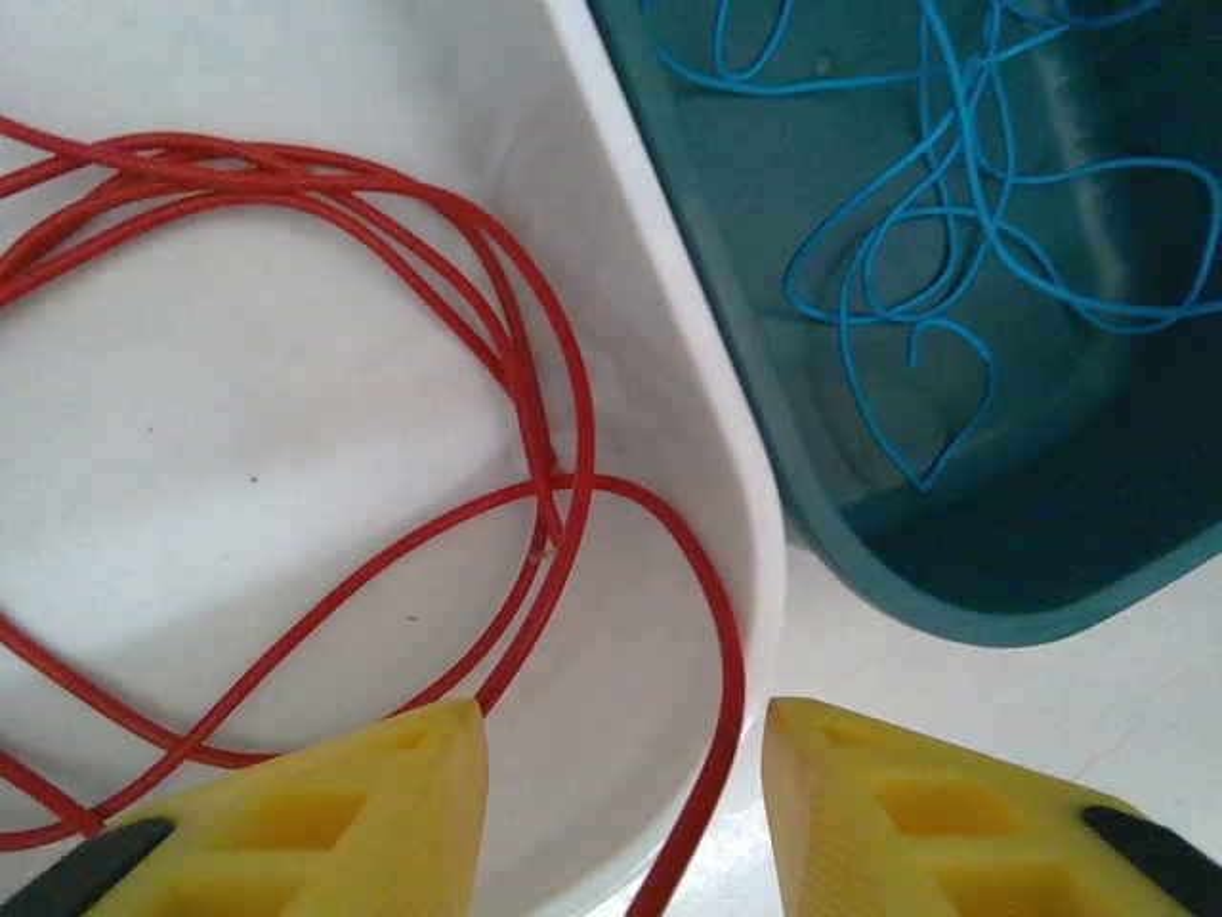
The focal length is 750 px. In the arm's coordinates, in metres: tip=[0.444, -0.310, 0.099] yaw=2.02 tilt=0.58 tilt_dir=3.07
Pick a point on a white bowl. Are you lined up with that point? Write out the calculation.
White bowl: at (736, 459)
Going straight down, the gripper lands at: (522, 636)
Gap right in the picture ≈ 0.020 m
Gap up in the picture ≈ 0.035 m
Picture right, in the arm's axes = (cos(yaw), sin(yaw)) = (cos(2.02), sin(2.02)) = (-0.434, 0.901)
Picture up, in the arm's axes = (-sin(yaw), cos(yaw)) = (-0.901, -0.434)
Move = gap right * picture right + gap up * picture up = 0.020 * (-0.434, 0.901) + 0.035 * (-0.901, -0.434) = (-0.040, 0.003) m
New position = tip + move = (0.444, -0.310) + (-0.040, 0.003) = (0.404, -0.307) m
Length of the move = sqrt((-0.040)^2 + 0.003^2) = 0.040 m
Lined up (within 0.02 m)? 0.040 >= 0.02, so no
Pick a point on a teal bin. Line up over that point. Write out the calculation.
Teal bin: at (1070, 554)
Going straight down, the gripper lands at: (522, 636)
Gap right in the picture ≈ 0.098 m
Gap up in the picture ≈ 0.016 m
Picture right, in the arm's axes = (cos(yaw), sin(yaw)) = (cos(2.02), sin(2.02)) = (-0.434, 0.901)
Picture up, in the arm's axes = (-sin(yaw), cos(yaw)) = (-0.901, -0.434)
Move = gap right * picture right + gap up * picture up = 0.098 * (-0.434, 0.901) + 0.016 * (-0.901, -0.434) = (-0.057, 0.081) m
New position = tip + move = (0.444, -0.310) + (-0.057, 0.081) = (0.387, -0.229) m
Length of the move = sqrt((-0.057)^2 + 0.081^2) = 0.099 m
Lined up before the move (within 0.02 m)? 0.099 >= 0.02, so no
